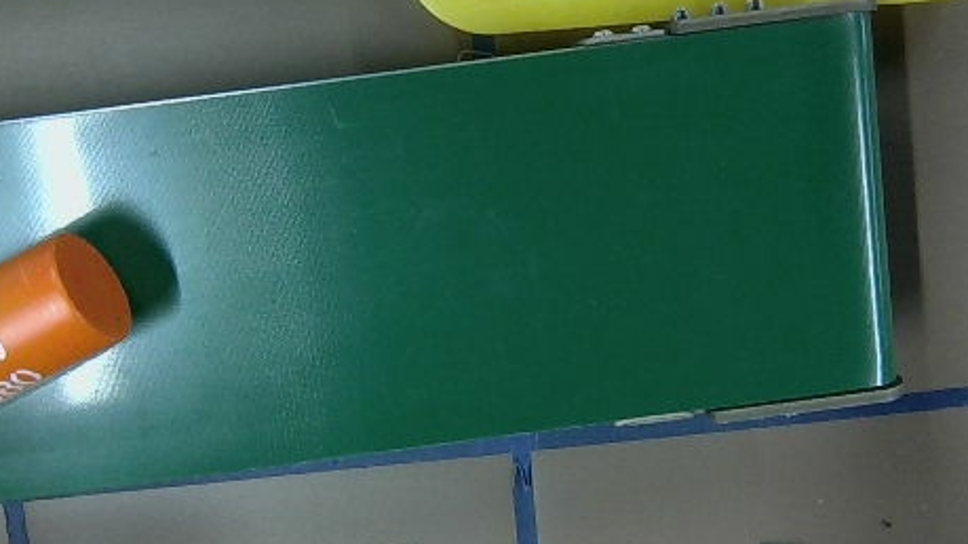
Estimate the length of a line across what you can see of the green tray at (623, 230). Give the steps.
Actual span ≈ 14.7 cm
Edges: (327, 84), (375, 449)
Span in the image = √((375 - 327)² + (449 - 84)²) = 368 px
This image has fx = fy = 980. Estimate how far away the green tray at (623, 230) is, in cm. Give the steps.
Distance = focal length · actual span / span in the image = 980 · 14.7 / 368 = 39.1 cm
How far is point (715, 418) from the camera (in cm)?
40.1
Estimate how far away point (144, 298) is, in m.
0.390
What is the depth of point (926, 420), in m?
0.480
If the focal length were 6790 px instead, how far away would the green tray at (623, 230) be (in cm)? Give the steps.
Distance = focal length · actual span / span in the image = 6790 · 14.7 / 368 = 271.2 cm
